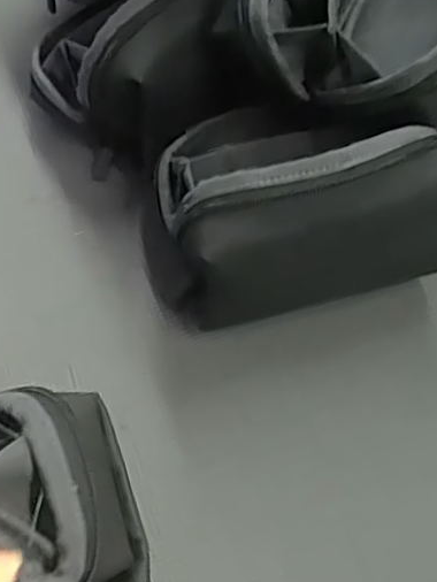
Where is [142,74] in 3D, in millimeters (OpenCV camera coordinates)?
(-43, -122, 393)

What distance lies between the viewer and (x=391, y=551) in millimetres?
537

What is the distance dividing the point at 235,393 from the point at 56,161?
21.4cm

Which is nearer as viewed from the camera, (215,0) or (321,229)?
(321,229)

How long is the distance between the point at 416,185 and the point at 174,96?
14.6cm

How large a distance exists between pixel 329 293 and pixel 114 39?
0.639 ft

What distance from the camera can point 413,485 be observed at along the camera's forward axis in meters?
0.549

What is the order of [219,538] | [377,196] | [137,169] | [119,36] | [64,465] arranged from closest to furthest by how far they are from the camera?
[64,465]
[377,196]
[119,36]
[137,169]
[219,538]

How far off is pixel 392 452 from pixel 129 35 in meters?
0.360

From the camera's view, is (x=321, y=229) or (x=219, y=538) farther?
(x=219, y=538)

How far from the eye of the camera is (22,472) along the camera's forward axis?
0.256 m

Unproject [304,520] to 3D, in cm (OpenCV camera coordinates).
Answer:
(6.3, 17.1, 54.2)

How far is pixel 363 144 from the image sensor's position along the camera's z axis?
351mm

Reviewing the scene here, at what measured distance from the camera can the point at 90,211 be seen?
0.477 metres

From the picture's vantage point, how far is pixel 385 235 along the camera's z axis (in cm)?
39.4

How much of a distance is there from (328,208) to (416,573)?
31.4 cm

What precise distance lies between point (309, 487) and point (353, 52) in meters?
0.324

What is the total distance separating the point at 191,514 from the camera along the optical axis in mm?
531

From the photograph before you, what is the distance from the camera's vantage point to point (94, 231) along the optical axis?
477mm

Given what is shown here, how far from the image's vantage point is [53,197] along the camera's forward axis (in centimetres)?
47.7

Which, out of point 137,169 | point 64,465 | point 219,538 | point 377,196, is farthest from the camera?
point 219,538

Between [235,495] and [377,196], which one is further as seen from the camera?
[235,495]

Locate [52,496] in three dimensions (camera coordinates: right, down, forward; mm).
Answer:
(-58, 72, 248)
